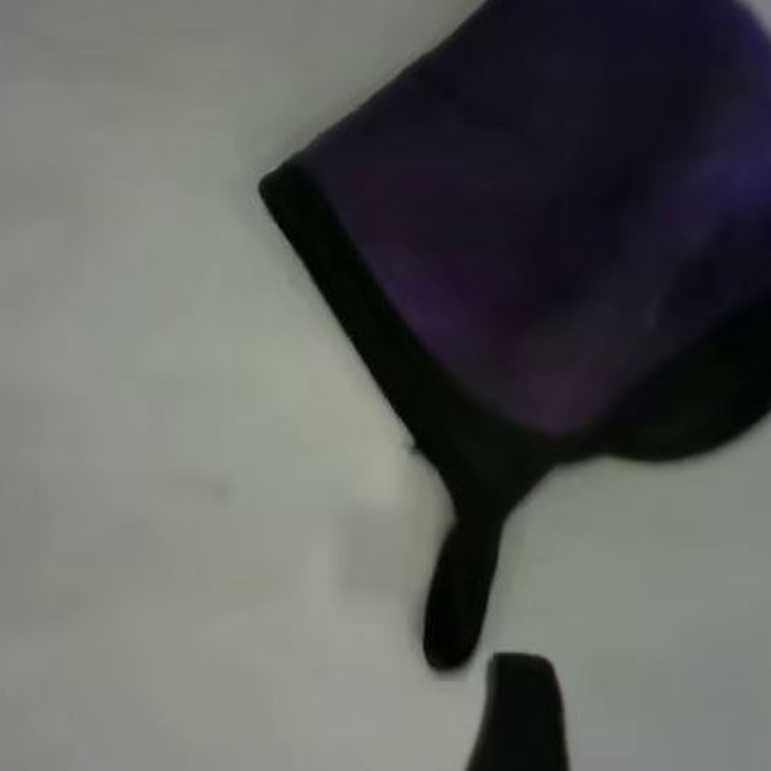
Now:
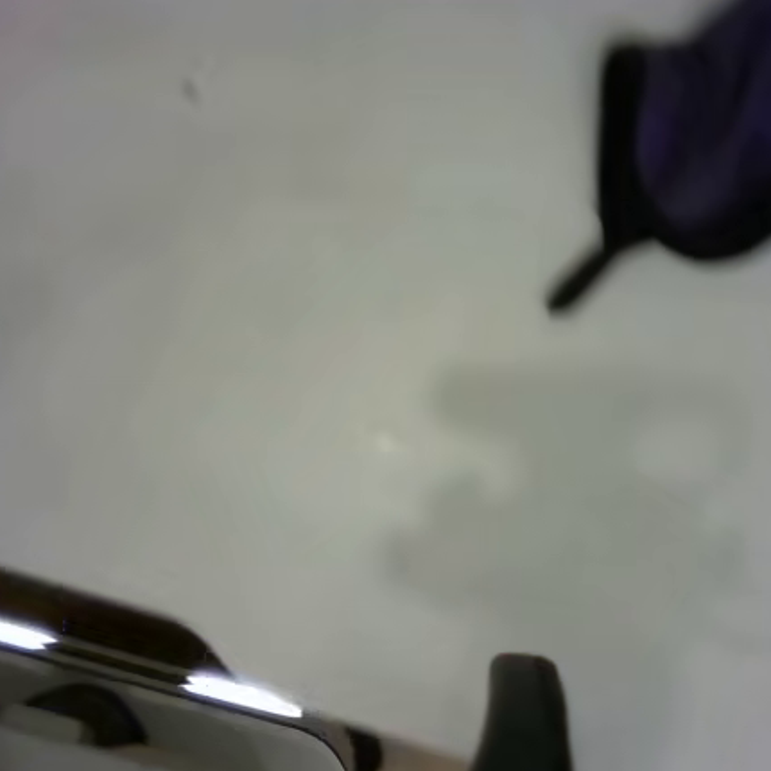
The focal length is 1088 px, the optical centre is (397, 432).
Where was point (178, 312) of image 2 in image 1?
out of view
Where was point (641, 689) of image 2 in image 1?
out of view
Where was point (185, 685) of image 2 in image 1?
out of view
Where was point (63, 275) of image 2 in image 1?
out of view
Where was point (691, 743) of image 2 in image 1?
out of view
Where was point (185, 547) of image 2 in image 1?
out of view
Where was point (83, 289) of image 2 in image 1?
out of view
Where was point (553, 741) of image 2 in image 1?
on the gripper
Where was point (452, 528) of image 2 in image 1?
out of view
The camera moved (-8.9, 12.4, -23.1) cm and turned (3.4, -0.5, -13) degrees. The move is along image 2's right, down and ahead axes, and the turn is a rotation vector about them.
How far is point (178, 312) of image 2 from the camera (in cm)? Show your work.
Same point in image 1: out of view, so can't triangulate
Depth by eye ≈ 51.5 cm
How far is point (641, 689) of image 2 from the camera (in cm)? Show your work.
Same point in image 1: out of view, so can't triangulate
Depth by eye ≈ 51.7 cm
